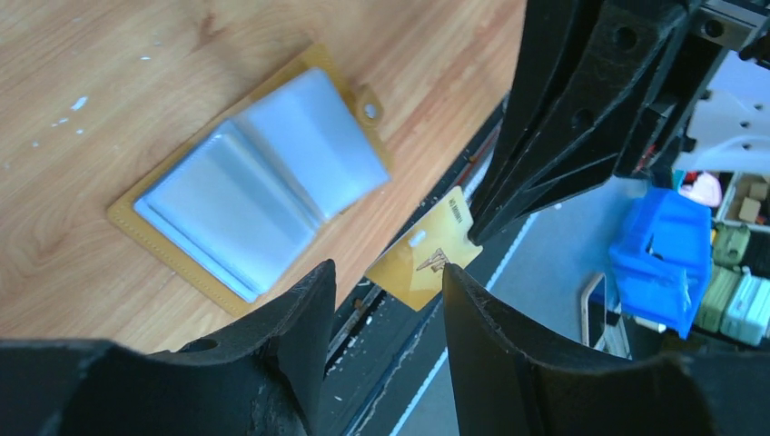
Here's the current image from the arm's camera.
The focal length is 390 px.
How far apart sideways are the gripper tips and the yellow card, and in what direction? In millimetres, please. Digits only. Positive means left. -21
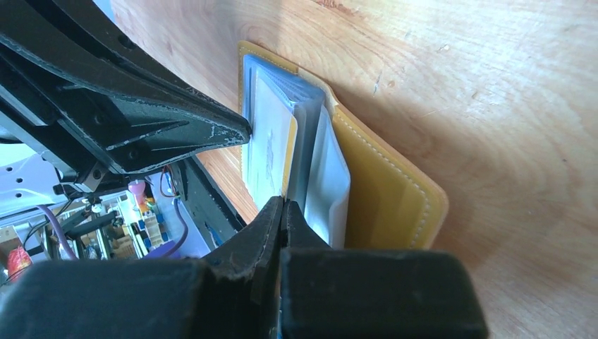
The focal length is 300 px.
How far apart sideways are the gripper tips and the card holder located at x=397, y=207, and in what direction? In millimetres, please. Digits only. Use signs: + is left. -43
